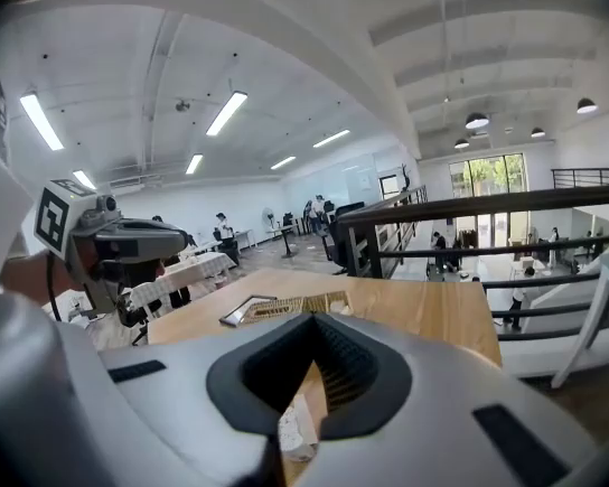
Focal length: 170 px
Prompt: Of the surface at (444, 136) and the surface at (190, 277), which lies nearer to the camera?
Response: surface at (190, 277)

Prompt: Can you tell me whether the surface at (160, 202) or the surface at (279, 181) is closer to the camera?
Response: surface at (160, 202)

Prompt: Measure how much further back the surface at (292, 77) is relative to the surface at (390, 268). (in m) No need to be exact. Leave out the unit.
Response: 0.9

